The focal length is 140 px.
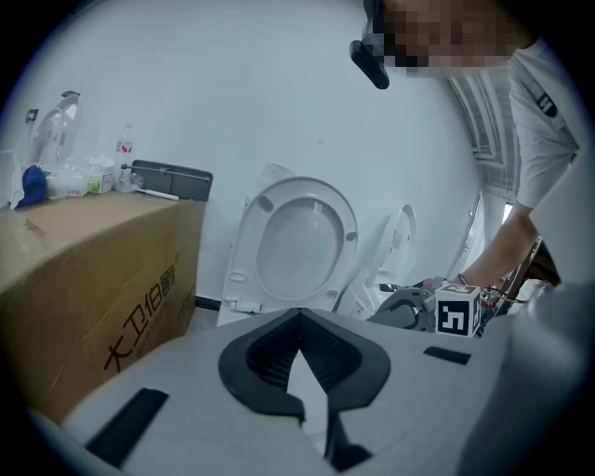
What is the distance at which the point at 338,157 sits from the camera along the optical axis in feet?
2.013

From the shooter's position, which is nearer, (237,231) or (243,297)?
(237,231)

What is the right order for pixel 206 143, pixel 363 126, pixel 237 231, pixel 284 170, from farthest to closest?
1. pixel 363 126
2. pixel 206 143
3. pixel 284 170
4. pixel 237 231

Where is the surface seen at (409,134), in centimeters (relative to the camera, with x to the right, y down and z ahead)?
(74.7, -69.3, 65.6)

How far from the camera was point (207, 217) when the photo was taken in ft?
1.824

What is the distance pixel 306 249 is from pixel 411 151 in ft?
3.328

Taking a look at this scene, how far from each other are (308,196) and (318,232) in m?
0.107

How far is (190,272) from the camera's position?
512 mm

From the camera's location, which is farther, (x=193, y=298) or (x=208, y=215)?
(x=193, y=298)

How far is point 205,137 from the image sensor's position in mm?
443

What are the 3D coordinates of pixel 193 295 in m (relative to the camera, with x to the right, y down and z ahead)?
(-0.531, 0.293, 0.602)

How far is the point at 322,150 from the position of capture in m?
0.584

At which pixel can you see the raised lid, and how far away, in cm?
(302,246), 39.1 cm

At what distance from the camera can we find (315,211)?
377mm

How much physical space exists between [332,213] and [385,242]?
48.5 cm

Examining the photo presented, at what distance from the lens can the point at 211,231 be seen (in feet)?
1.895

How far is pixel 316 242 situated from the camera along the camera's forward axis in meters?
0.399

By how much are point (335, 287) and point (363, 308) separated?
38.8 cm
